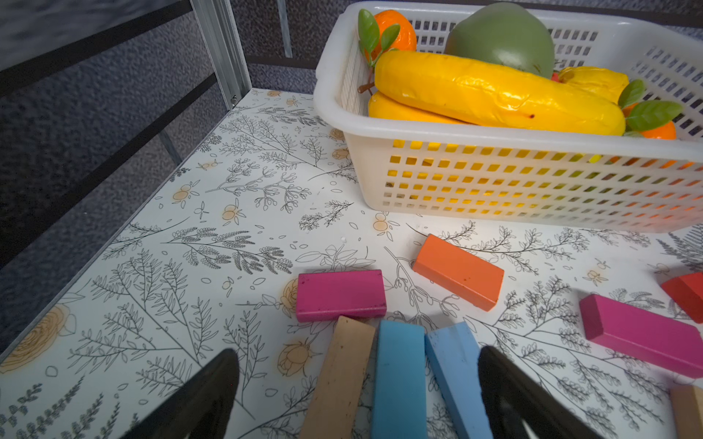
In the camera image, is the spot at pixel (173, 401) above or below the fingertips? Below
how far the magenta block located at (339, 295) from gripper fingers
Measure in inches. 2.9
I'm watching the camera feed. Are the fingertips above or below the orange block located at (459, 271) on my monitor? Below
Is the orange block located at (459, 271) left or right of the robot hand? right
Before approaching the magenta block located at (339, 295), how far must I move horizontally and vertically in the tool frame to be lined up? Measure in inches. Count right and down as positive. [-0.4, 1.2]
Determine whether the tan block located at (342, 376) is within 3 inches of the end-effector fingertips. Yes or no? Yes
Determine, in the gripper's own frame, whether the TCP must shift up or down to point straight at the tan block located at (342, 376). down
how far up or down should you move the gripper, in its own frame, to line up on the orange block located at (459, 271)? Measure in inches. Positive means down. 1.0
